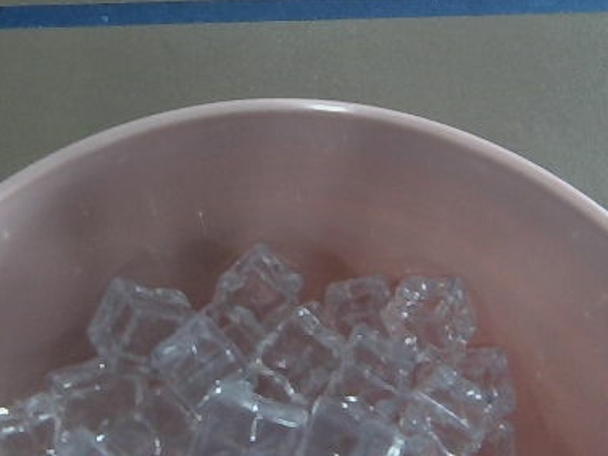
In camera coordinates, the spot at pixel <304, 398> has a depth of 20 centimeters.
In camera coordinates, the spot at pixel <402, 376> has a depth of 20 centimeters.
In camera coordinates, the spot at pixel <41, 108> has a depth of 27 centimeters.
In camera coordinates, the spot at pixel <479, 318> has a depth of 21 centimeters.
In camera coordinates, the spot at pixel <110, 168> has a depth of 17 centimeters.
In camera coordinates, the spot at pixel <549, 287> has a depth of 19 centimeters.
